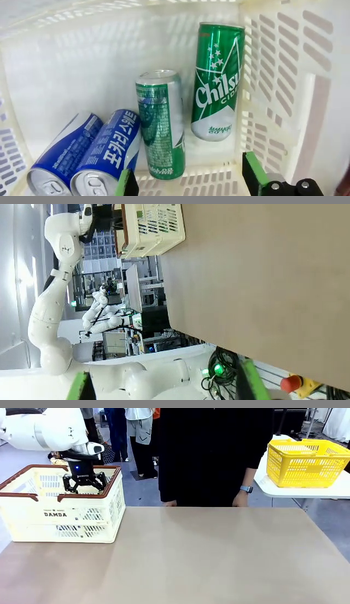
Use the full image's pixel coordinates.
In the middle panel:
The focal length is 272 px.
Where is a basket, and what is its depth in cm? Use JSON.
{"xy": [152, 217], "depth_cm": 88.5}
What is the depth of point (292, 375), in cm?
52.4
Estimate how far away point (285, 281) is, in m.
0.44
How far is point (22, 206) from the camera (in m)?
3.94
